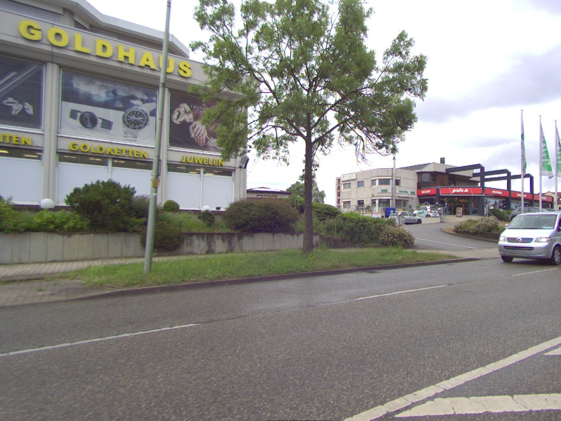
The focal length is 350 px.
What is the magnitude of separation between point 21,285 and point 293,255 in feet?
23.5

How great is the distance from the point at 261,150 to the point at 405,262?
24.1 ft

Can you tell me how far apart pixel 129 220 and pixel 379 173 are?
132 ft

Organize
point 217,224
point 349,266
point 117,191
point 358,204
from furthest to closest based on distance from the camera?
point 358,204 → point 217,224 → point 117,191 → point 349,266

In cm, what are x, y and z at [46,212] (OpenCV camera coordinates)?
(-900, 9, 1394)

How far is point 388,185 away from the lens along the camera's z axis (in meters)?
48.6

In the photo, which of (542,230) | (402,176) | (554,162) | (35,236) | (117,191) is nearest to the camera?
(542,230)

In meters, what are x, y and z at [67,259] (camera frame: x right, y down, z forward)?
(-8.14, 1.82, 13.77)

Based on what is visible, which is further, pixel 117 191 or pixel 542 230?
pixel 117 191

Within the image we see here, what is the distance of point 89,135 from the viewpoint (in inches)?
757

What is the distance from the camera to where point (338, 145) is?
575 inches

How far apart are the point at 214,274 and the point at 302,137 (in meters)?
5.57

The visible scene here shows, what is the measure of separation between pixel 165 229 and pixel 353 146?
8.64m

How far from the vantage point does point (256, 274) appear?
9.54 metres

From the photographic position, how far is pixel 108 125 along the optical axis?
1963 cm

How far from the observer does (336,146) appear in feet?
48.8

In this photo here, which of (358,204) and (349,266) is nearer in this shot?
(349,266)

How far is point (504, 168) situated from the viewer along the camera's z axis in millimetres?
50408

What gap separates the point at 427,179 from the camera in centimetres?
5049

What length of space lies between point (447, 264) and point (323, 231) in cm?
841

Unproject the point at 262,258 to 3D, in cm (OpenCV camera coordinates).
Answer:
(-55, 144, 1092)

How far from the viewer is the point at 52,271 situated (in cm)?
1010
